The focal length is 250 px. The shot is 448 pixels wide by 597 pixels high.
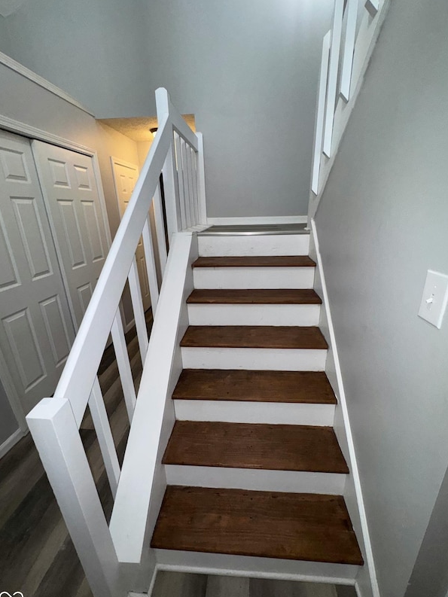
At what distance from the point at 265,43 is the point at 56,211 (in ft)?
7.81

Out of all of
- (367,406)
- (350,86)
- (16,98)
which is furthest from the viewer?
(16,98)

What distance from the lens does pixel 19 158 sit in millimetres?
1761

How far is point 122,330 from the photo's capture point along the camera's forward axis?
95cm

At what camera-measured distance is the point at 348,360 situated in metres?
1.05

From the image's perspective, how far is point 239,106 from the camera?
241cm

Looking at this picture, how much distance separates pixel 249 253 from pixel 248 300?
0.51 metres

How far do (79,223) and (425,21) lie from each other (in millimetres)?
2569

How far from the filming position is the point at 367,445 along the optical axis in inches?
34.8

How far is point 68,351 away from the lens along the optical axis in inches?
90.7

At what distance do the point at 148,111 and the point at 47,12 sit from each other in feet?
3.36

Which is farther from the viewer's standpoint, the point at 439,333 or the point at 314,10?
the point at 314,10

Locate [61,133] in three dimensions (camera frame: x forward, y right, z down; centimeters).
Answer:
(208, -135, -137)

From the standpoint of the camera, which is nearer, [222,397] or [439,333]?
[439,333]

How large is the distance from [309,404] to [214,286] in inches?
35.1

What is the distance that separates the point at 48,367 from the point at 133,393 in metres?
1.44

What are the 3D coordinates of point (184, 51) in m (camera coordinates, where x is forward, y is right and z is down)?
(2.32, -0.37, -2.31)

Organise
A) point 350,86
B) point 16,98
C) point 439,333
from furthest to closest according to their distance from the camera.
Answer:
point 16,98, point 350,86, point 439,333

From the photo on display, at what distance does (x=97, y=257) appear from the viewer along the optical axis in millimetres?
2638

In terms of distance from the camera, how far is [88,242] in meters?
2.50

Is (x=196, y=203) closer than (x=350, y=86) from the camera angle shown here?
No

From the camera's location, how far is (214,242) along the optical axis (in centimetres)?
180

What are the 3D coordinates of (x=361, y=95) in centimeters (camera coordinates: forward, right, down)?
(94, 52, -77)
